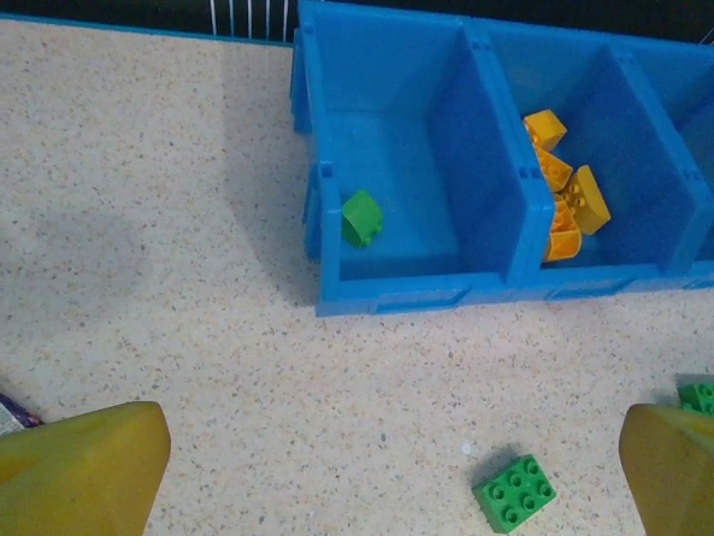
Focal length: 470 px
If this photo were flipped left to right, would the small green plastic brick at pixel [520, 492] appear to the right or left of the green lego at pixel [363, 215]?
left
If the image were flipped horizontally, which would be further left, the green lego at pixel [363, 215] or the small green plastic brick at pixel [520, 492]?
the small green plastic brick
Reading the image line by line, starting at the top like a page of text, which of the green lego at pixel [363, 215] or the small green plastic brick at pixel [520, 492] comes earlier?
the green lego
